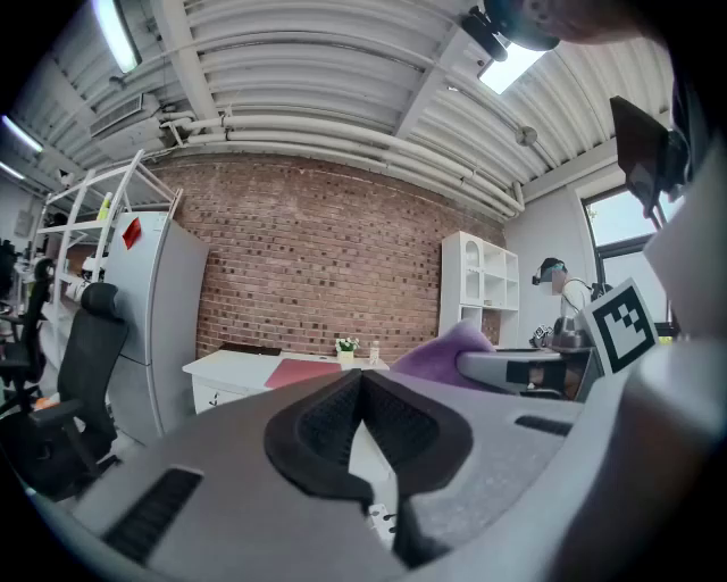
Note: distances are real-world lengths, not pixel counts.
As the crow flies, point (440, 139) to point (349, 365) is 2.36 m.
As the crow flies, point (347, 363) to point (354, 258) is 0.85 m.
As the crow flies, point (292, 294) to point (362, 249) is 0.71 m.
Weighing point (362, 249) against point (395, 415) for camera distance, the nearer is point (395, 415).
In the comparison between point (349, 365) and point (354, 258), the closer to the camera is point (349, 365).
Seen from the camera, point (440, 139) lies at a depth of 1.41 m.
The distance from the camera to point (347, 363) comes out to 1.19 m.
